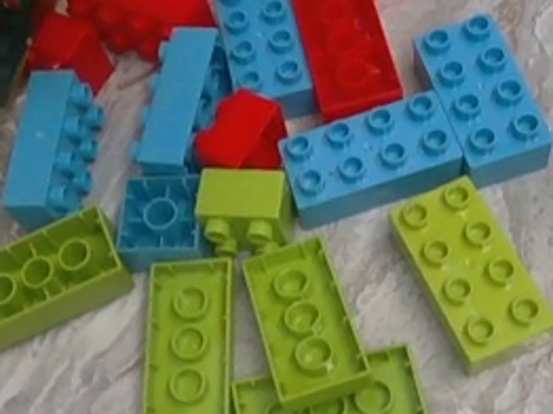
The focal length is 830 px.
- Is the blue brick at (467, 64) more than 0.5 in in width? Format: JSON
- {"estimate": true}
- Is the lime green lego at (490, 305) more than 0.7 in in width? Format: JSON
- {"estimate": true}
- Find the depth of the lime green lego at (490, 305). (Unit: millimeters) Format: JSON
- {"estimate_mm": 279}
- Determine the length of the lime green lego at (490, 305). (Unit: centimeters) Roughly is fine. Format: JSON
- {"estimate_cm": 6}
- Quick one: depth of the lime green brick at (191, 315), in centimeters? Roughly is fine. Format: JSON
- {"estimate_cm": 31}
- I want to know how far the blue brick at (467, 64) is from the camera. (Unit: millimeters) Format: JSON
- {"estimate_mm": 317}
